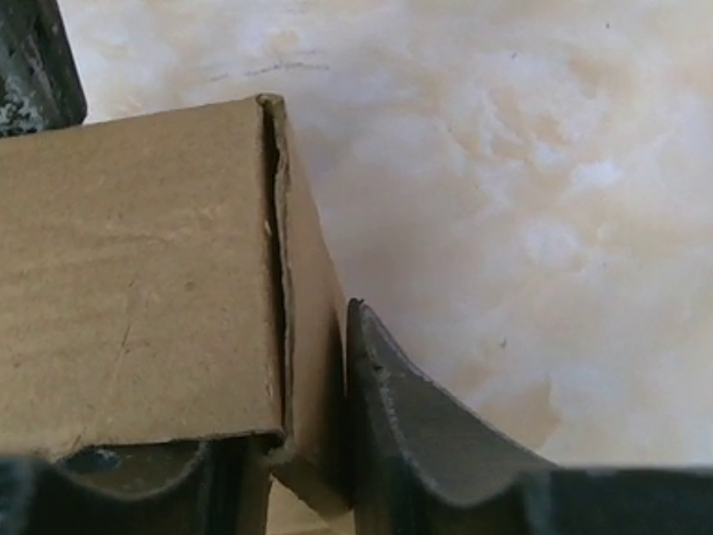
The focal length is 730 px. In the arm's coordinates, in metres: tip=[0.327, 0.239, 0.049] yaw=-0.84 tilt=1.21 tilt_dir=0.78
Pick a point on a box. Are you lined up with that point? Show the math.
Box: at (54, 293)
Going straight down, the gripper lands at: (313, 322)
Error right in the image ≈ -0.026 m
Error up in the image ≈ -0.008 m (as if seen from straight overhead; perspective puts the point's pixel above the landing spot)
Image right, in the arm's axes = (cos(yaw), sin(yaw)) = (cos(-0.84), sin(-0.84)) = (0.667, -0.745)
Image up, in the arm's axes = (-sin(yaw), cos(yaw)) = (0.745, 0.667)
Move = error right * image right + error up * image up = -0.026 * (0.667, -0.745) + (-0.008) * (0.745, 0.667) = (-0.023, 0.014) m
Goal = tip + move = (0.327, 0.239) + (-0.023, 0.014) = (0.304, 0.253) m
Length of the move = sqrt((-0.023)^2 + 0.014^2) = 0.027 m
Lined up (within 0.02 m)? 0.027 >= 0.02, so no
